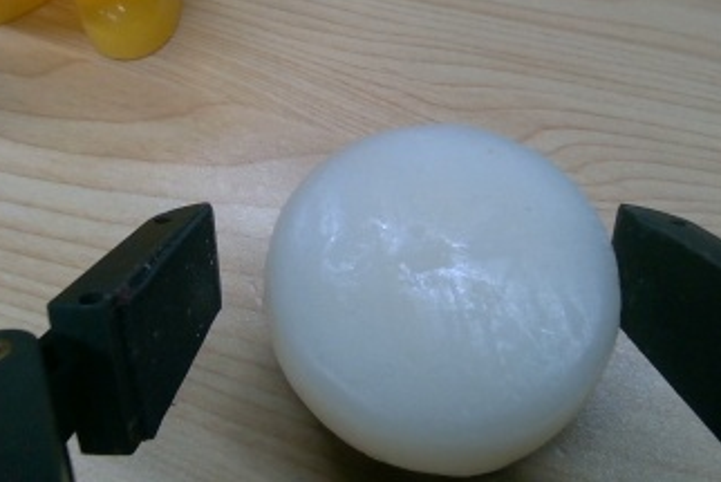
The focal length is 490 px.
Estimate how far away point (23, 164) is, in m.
0.140
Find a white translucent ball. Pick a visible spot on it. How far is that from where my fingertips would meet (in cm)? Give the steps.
Where the fingertips would meet: at (409, 241), depth ≈ 11.2 cm
White translucent ball: at (442, 281), depth ≈ 8.3 cm
Forward = object depth − fingertip depth = 8.3 − 11.2 = -2.9 cm
Right of the fingertips ≈ 0.3 cm
Down from the fingertips ≈ 0.5 cm
Straight-line distance = √(forward² + right² + down²) = √((-2.9)² + 0.3² + 0.5²) = 3.0 cm
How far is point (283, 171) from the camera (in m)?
0.138
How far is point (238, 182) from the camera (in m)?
0.136
